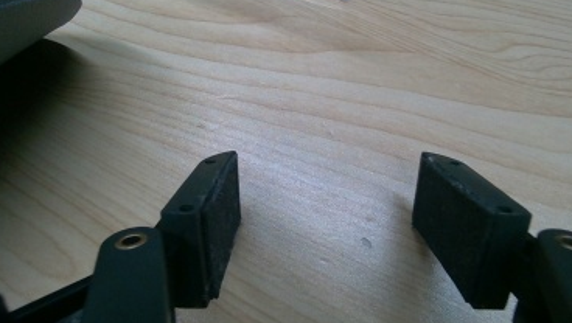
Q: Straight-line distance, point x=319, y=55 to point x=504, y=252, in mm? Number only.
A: 107
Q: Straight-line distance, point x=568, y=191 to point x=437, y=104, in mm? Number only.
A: 53
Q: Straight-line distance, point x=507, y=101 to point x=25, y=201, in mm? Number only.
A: 179
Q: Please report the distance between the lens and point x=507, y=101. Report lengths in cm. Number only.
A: 13.0
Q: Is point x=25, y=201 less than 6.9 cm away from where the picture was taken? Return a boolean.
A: False
